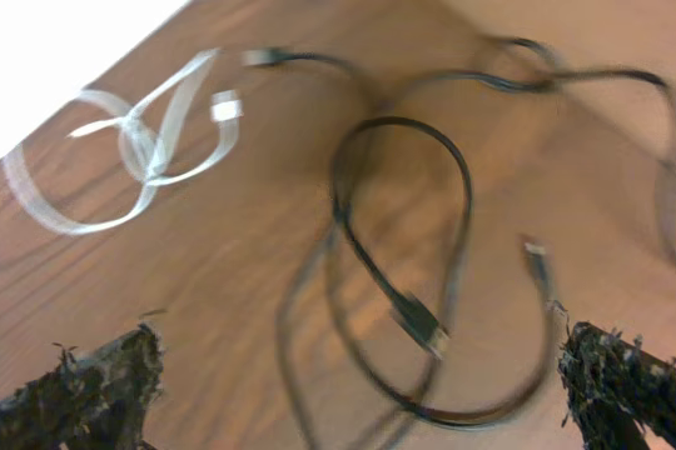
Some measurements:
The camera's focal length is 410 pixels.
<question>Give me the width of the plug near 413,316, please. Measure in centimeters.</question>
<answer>My estimate is 2.2 cm.</answer>
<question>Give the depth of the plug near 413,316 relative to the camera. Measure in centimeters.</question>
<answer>Roughly 28.7 cm from the viewpoint.</answer>
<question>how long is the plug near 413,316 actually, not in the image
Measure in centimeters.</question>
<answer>4.8 cm.</answer>
